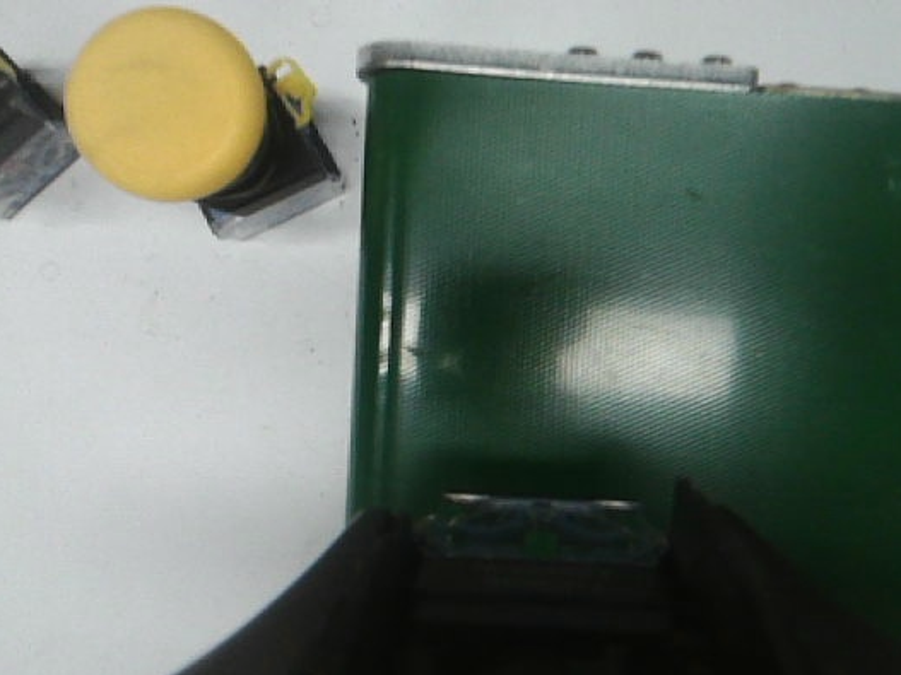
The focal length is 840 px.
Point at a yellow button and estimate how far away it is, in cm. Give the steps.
Pixel: (166, 98)
Endpoints: (97, 34), (238, 175)
Span in the image = sqrt((238 - 97)^2 + (175 - 34)^2) = 199 px
True span ≈ 3.8 cm
Distance from the camera = focal length * true span / span in the image = 840 * 3.8 / 199 = 16.0 cm
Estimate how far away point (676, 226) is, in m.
0.173
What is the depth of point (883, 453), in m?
0.175
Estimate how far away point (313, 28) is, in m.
0.237
